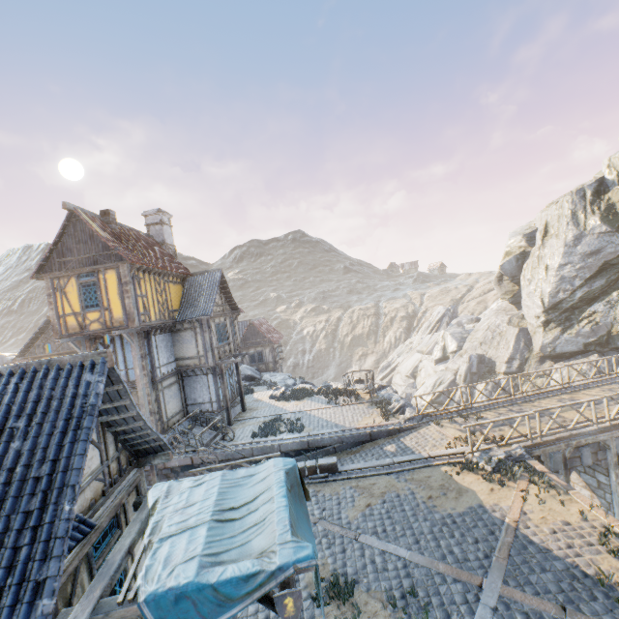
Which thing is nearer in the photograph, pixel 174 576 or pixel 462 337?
pixel 174 576

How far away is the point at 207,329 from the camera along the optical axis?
18.7m

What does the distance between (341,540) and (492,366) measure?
31471 mm

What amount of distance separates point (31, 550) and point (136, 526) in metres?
2.30

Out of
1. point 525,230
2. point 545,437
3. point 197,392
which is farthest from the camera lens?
point 525,230

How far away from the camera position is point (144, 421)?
6891mm

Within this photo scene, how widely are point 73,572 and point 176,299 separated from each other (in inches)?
617

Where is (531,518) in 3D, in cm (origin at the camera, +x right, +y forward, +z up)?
(613, 855, -578)

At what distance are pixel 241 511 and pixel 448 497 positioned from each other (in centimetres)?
729

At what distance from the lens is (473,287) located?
71.1 m

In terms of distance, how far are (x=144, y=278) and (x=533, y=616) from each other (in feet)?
58.4

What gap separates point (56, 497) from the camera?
164 inches

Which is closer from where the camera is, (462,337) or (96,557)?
(96,557)

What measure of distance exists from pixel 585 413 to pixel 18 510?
19040mm

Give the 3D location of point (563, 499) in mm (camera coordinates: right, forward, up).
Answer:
(7447, 9078, -5575)

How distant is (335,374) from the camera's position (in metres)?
56.5

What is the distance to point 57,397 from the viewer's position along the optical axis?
5039 millimetres

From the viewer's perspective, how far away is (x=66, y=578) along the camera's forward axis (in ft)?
14.9

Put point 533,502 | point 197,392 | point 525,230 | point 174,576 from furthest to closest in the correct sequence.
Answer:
point 525,230 → point 197,392 → point 533,502 → point 174,576

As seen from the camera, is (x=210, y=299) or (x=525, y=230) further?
(x=525, y=230)

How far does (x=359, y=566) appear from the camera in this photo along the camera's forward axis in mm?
7859

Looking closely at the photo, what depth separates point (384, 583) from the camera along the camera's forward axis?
7.29 m

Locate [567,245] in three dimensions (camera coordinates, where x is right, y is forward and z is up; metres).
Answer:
(21.38, 25.67, 5.33)
